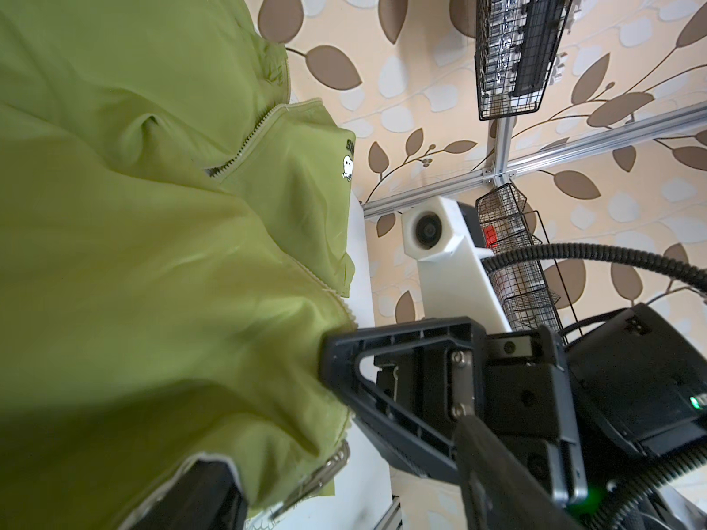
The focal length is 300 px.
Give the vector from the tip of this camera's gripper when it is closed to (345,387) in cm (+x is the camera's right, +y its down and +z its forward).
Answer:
(-0.4, -0.5, 2.6)

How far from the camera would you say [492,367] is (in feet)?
0.53

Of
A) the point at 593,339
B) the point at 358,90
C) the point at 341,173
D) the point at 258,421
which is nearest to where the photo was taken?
the point at 258,421

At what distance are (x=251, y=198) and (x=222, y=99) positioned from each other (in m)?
0.09

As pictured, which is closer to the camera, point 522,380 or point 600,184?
point 522,380

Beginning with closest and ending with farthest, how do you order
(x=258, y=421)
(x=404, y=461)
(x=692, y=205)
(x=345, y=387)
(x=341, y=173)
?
(x=258, y=421)
(x=345, y=387)
(x=404, y=461)
(x=341, y=173)
(x=692, y=205)

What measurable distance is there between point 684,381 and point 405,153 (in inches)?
28.20

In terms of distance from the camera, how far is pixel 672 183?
0.70 meters

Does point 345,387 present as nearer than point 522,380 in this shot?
Yes

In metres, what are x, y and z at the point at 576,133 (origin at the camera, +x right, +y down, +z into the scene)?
(0.584, -0.321, 0.763)

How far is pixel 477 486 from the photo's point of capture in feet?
0.26

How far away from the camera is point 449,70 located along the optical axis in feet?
1.93

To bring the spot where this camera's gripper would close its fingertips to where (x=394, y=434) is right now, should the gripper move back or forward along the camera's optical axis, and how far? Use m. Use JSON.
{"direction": "forward", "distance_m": 0.036}

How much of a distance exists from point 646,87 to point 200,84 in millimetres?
927

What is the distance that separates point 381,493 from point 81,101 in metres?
0.68

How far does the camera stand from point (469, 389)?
0.15 meters

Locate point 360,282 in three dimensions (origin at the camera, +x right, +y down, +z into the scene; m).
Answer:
(0.019, 0.040, 0.743)

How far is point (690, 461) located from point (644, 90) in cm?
86.5

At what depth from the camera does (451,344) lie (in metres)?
0.15

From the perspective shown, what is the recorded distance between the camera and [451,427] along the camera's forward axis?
0.461 feet

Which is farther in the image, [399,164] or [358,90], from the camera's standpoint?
[399,164]

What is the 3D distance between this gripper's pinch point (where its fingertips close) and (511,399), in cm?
9.7

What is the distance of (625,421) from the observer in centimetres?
15.2

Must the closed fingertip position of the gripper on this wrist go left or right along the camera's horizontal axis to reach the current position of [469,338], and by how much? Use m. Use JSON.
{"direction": "right", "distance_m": 0.062}

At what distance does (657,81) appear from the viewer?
2.127 feet

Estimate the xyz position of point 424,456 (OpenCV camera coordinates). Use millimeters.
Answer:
(32, 81, 134)

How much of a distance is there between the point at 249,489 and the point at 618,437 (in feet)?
0.61
